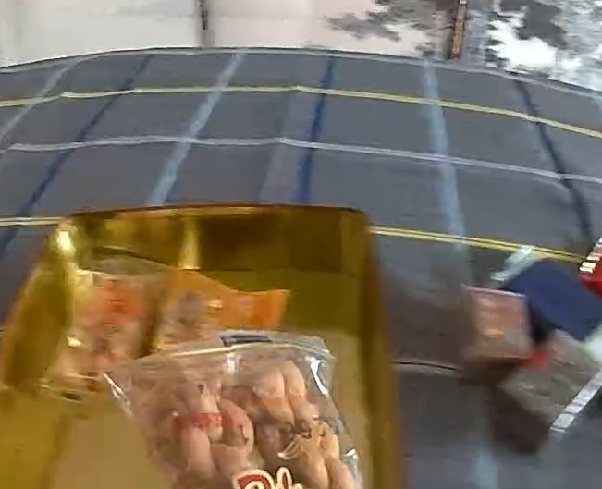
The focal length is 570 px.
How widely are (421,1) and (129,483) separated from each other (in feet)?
3.294

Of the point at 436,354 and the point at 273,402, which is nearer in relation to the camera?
the point at 273,402

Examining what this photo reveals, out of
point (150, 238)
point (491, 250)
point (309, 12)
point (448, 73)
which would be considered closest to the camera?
point (150, 238)

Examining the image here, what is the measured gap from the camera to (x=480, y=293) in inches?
11.81

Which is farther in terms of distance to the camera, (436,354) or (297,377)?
(436,354)

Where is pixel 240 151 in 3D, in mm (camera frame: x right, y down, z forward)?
(-47, -76, 451)

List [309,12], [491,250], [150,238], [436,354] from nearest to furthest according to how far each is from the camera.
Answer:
[436,354]
[150,238]
[491,250]
[309,12]

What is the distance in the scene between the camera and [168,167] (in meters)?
0.435

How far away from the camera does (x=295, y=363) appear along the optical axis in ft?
0.398

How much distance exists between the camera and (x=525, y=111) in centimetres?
53.7

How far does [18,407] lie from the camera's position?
0.785ft

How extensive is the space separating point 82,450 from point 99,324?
6.6 centimetres

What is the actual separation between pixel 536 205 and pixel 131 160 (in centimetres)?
31.7

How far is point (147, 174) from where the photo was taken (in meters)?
0.429

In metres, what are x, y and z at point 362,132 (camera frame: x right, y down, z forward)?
(0.051, -0.097, 0.477)

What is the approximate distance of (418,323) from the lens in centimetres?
31.0

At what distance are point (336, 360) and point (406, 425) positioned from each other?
0.051 meters

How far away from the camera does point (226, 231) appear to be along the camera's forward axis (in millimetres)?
316

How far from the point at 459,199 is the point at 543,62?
82.2cm

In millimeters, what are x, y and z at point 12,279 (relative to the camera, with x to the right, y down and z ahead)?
(-189, 15, 340)

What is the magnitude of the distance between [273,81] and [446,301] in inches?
12.95

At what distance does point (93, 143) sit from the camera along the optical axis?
0.473 metres

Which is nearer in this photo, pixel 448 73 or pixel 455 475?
pixel 455 475
